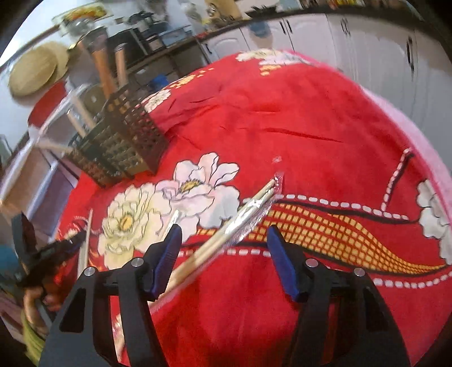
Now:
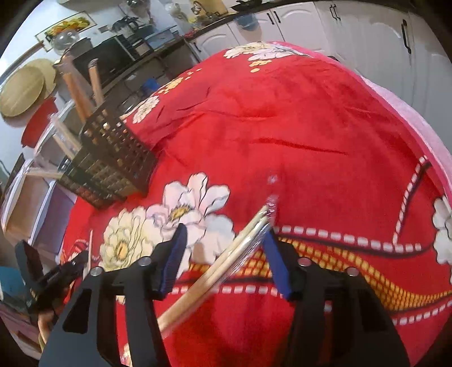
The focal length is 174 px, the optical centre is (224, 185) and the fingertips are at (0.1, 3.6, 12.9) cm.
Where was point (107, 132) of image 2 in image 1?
[126, 111]
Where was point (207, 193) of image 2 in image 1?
[218, 168]
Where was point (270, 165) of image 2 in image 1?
[275, 149]
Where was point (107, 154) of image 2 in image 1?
[125, 130]
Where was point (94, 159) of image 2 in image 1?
[113, 132]
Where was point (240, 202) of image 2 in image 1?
[247, 176]
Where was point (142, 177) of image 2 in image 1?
[153, 157]
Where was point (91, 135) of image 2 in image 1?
[113, 111]
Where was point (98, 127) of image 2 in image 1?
[119, 105]
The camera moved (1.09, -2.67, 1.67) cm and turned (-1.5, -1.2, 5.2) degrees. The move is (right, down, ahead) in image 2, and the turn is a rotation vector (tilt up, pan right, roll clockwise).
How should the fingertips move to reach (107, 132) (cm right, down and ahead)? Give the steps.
Same point in image 1: (126, 111)
Lens distortion: too large to triangulate
Depth ≈ 17.1 cm
Right of the camera ≈ -14.4 cm
Down from the camera ≈ -6.5 cm
From the fingertips = (right, down, depth) − fingertips = (-14.4, -6.5, 17.1) − (0.1, 3.6, 12.9) = (-14.5, -10.1, 4.2) cm
Between the fingers? no
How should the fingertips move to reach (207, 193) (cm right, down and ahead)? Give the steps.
Same point in image 1: (218, 168)
Lens distortion: small
With the camera's turn undone = (218, 168) rotated by (1.5, 1.2, -5.2) degrees = (220, 164)
Shift in y = 164 − 193 = -29 px
Pixels from centre = 164 − 185 = -21 px
Depth = (focal length × move down − pixels from centre × move ahead) / shift = (174 × (-2.67) − (-21) × 1.67) / (-29) = (-464.58 − (-35.07)) / (-29) = -429.51 / (-29) = 14.8 cm
Right of the camera = (x − centre x) × depth / focal length = (207 − 224) × 14.8 / 174 = -1.4 cm
Down from the camera = (y − centre y) × depth / focal length = (193 − 185) × 14.8 / 174 = 0.7 cm
From the fingertips = (right, down, depth) − fingertips = (-1.4, 0.7, 14.8) − (0.1, 3.6, 12.9) = (-1.5, -2.9, 1.9) cm
Between the fingers? no
